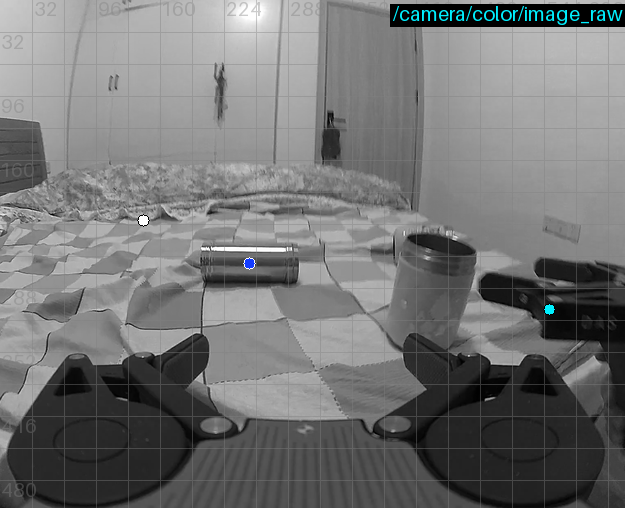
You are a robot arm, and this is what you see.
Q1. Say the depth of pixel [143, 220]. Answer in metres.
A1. 0.872 m

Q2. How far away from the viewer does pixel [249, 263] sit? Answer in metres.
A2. 0.456 m

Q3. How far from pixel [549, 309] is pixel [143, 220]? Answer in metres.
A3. 1.011 m

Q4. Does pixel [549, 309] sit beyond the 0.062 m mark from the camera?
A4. Yes

